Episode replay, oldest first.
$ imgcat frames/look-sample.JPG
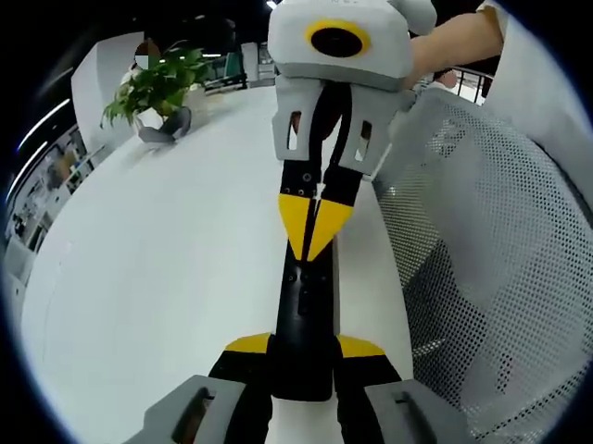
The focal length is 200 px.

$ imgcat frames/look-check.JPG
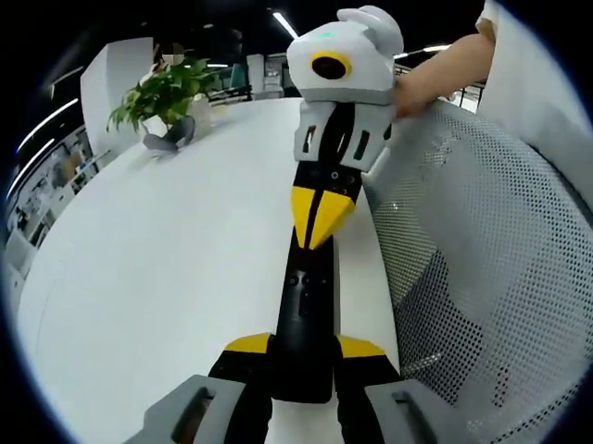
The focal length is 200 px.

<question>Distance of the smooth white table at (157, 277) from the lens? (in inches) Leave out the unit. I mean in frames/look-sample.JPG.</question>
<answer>5.8</answer>
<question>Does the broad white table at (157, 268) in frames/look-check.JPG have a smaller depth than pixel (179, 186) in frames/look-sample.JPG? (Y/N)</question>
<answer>Y.</answer>
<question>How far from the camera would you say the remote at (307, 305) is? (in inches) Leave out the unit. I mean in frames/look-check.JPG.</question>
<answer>5.1</answer>
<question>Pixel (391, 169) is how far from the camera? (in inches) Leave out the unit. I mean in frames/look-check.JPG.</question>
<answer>8.7</answer>
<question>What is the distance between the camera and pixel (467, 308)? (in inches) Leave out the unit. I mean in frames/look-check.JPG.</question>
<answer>4.3</answer>
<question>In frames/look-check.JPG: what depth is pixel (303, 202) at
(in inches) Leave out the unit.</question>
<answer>5.7</answer>
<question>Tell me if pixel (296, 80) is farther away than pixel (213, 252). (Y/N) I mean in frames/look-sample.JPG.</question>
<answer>N.</answer>
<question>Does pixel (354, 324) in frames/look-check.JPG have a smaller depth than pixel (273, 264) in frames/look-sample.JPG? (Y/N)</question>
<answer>Y.</answer>
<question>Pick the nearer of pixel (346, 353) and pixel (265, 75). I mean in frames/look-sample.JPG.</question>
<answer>pixel (346, 353)</answer>
